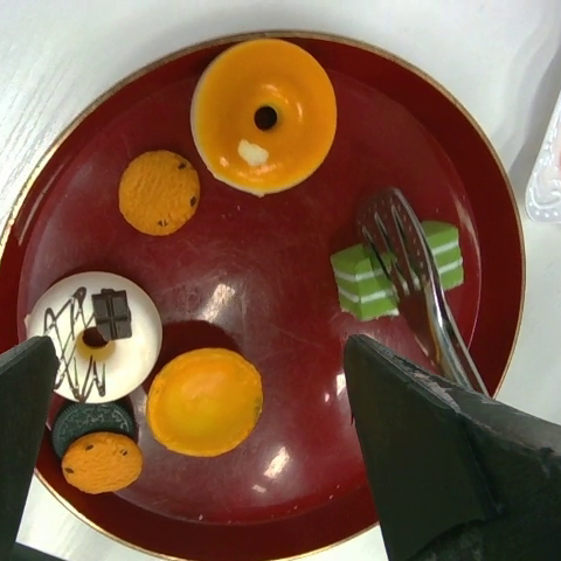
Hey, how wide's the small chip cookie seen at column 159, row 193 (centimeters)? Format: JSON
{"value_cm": 4.1}

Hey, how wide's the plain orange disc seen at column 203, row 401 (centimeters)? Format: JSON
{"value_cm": 6.3}

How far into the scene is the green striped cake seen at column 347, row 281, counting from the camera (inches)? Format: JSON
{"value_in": 11.0}

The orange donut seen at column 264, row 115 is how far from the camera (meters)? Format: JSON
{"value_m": 0.236}

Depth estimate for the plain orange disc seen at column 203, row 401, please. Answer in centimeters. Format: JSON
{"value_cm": 26.6}

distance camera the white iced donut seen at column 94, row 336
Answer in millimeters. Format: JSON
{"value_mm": 248}

